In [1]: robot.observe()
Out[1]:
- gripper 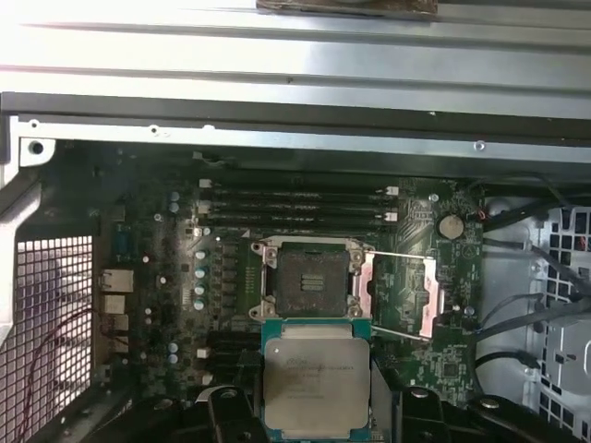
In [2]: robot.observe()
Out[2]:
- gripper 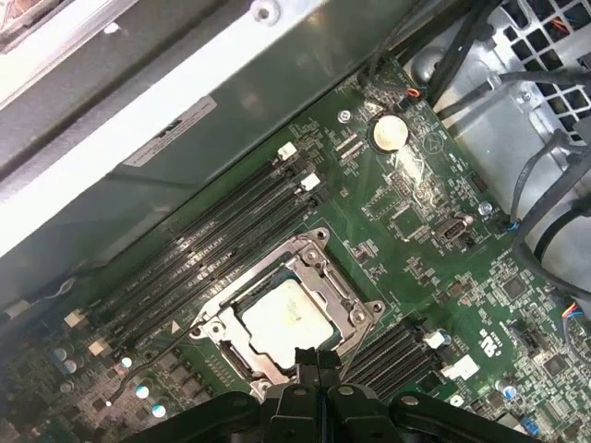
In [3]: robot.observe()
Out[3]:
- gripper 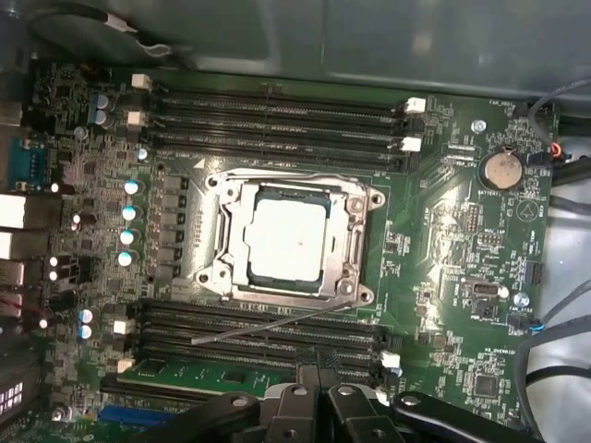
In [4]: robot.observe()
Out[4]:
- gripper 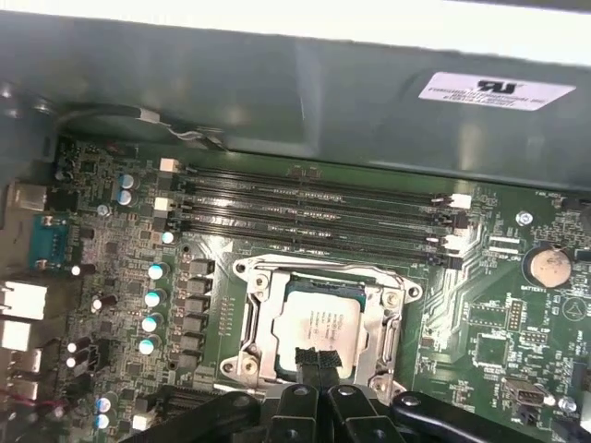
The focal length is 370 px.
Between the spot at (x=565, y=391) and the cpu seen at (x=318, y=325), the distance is 13.8 centimetres.
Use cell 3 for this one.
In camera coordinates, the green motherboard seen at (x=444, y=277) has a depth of 21.1 centimetres.
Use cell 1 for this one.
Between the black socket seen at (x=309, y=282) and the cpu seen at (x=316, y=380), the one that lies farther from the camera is the black socket.
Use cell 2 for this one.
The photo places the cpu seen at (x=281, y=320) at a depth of 21.5 centimetres.
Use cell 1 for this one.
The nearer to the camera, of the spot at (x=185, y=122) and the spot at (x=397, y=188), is the spot at (x=185, y=122).
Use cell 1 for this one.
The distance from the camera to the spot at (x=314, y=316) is 30.5 centimetres.
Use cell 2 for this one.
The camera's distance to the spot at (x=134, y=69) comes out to 6.2 centimetres.
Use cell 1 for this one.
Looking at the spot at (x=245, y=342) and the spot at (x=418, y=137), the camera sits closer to the spot at (x=418, y=137).
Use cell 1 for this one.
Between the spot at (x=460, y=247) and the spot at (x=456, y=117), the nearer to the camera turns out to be the spot at (x=456, y=117).
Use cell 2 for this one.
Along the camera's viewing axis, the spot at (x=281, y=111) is 18.6 centimetres out.
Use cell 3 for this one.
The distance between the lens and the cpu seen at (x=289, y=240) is 20.6 centimetres.
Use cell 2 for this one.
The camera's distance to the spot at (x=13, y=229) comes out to 6.4 centimetres.
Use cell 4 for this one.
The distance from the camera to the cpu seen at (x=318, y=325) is 19.5 centimetres.
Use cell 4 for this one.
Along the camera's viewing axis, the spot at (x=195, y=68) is 10.1 centimetres out.
